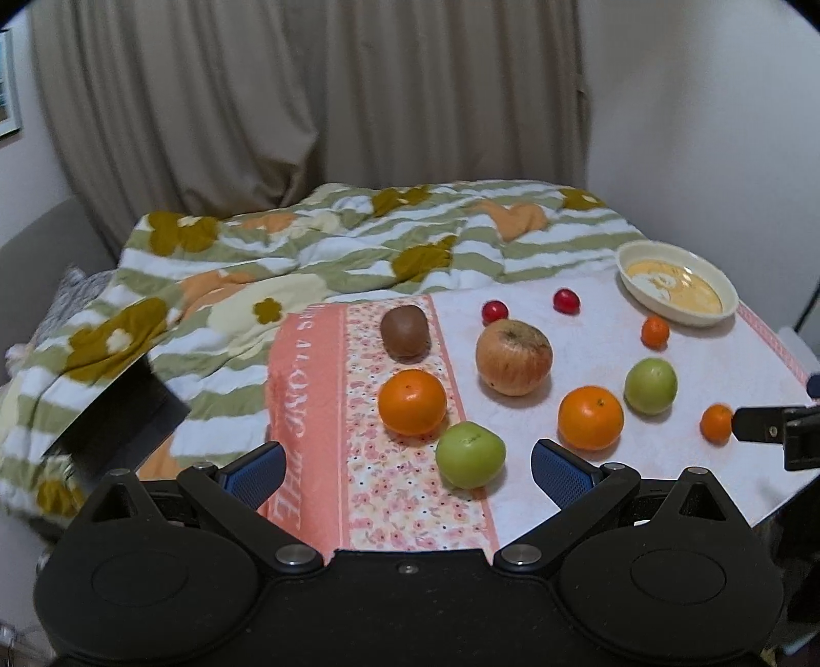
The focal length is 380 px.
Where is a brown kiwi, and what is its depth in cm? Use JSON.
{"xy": [405, 330], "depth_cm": 39.7}
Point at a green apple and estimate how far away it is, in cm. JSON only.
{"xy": [471, 454], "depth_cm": 26.8}
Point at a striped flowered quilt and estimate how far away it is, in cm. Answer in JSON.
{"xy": [200, 295], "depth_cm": 86.1}
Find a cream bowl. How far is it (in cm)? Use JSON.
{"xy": [636, 251], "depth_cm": 50.5}
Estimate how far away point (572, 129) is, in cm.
128.1
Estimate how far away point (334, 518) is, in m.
0.281
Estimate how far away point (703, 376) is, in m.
0.342
